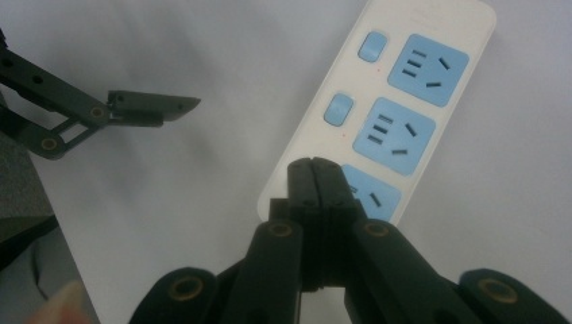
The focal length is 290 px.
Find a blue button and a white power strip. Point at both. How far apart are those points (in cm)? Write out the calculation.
Blue button: pixel (375, 41), depth ≈ 16.6 cm
White power strip: pixel (378, 115), depth ≈ 15.9 cm
Difference across the image ≈ 4.4 cm
Depth difference = 16.6 − 15.9 = 0.7 cm
Straight-line distance = √(difference across the image² + depth difference²) = √(4.4² + 0.7²) = 4.5 cm
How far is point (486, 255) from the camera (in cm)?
16.8
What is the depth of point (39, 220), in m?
0.367
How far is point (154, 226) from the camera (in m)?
0.194
